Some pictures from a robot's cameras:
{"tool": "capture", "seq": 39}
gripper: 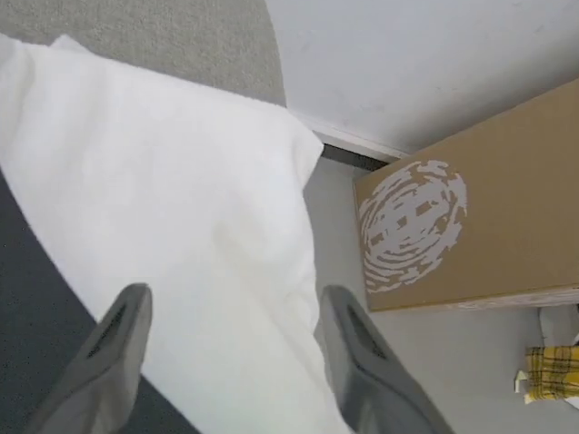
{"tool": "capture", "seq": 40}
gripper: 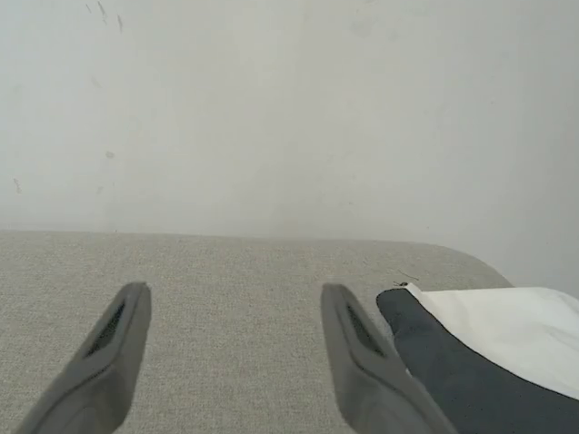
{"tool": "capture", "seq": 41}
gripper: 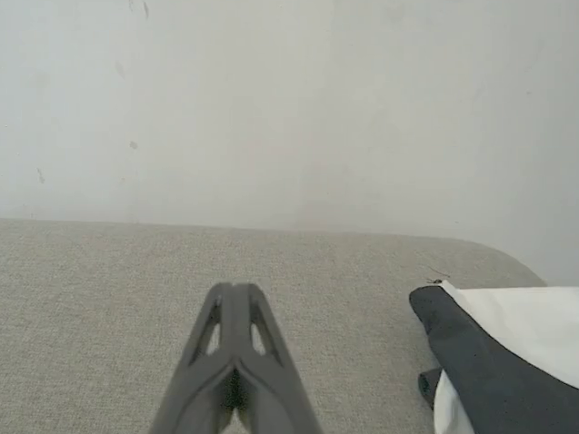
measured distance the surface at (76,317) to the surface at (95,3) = 34.9 cm
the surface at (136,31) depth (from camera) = 48.8 cm
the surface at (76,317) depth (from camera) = 30.5 cm
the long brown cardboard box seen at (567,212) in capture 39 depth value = 59.7 cm
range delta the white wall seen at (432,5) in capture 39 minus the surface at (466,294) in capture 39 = -16.3 cm
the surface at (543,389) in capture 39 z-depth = 102.0 cm
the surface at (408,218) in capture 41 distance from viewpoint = 63.8 cm
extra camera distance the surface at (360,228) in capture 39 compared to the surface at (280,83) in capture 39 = 55.4 cm
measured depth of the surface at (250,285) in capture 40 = 39.0 cm
